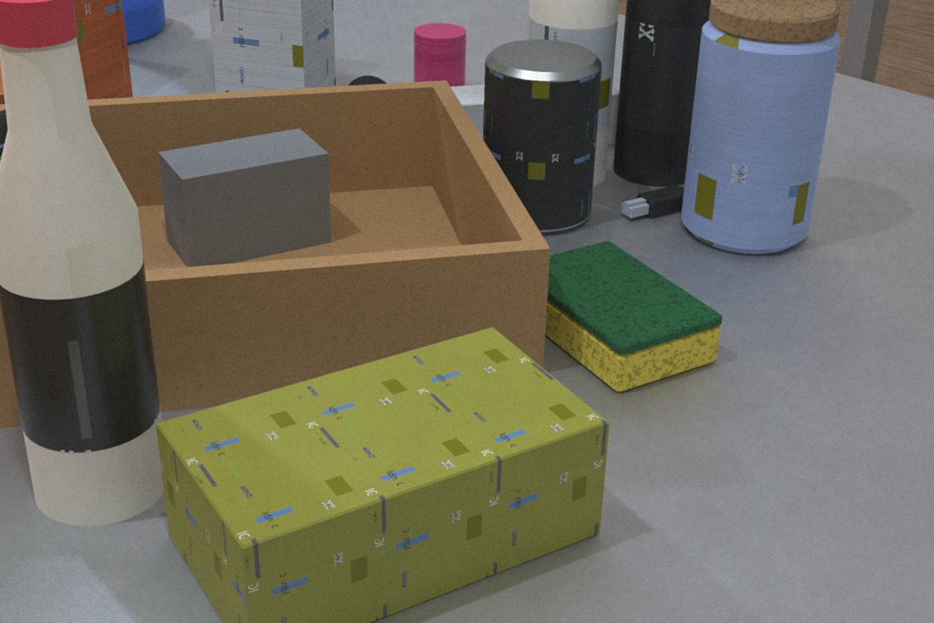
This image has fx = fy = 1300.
Prompt: Judging from the image, how far is the can @ [544, 126] from the bottle @ [72, 284]? Give it in m.
Response: About 0.368m

Prompt: Which lies at the greater depth: the bottle @ [72, 284] or the jar @ [759, 122]?
Response: The jar

Prompt: Is it the can @ [544, 126] or pixel [106, 497] that's closer to the camera?
Response: Pixel [106, 497]

Prompt: Report the depth value at the block @ [246, 198]. Give it in m.
Response: About 0.779m

